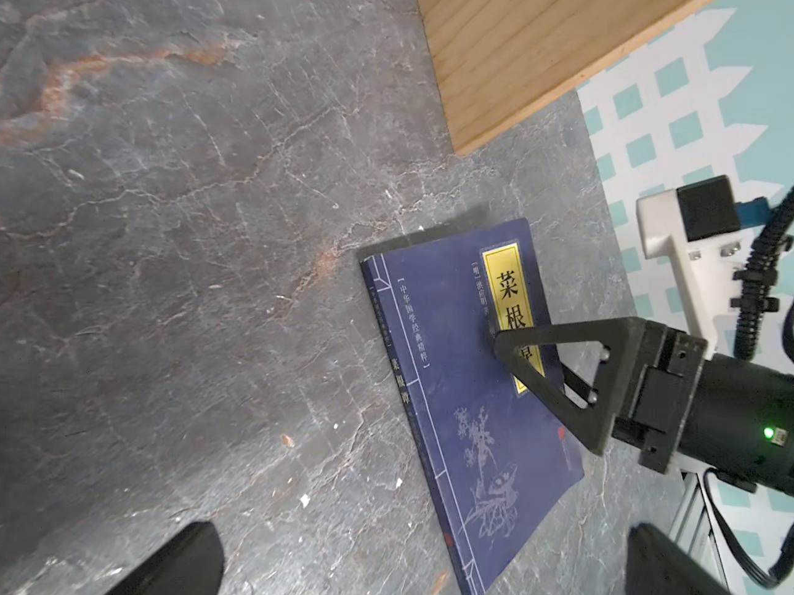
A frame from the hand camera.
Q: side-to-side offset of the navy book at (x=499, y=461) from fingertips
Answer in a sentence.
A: In the left-right direction, the navy book at (x=499, y=461) is displaced from the claw by 2 inches right.
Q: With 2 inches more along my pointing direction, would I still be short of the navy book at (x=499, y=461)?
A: Yes
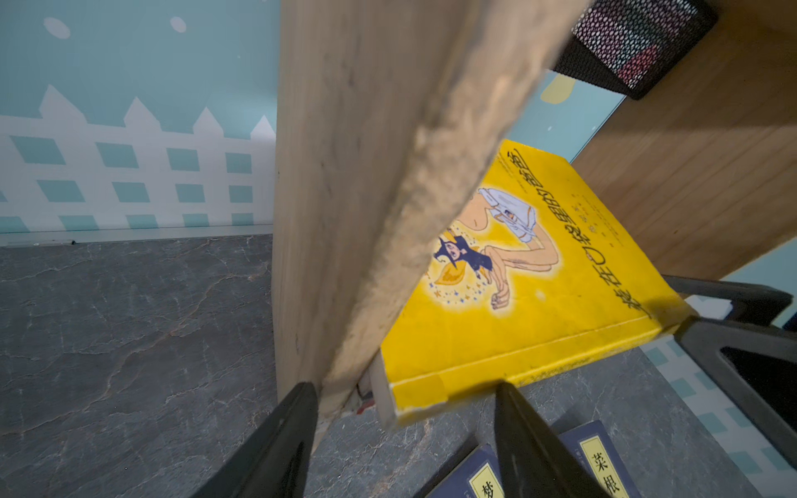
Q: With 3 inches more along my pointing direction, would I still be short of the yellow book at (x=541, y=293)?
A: No
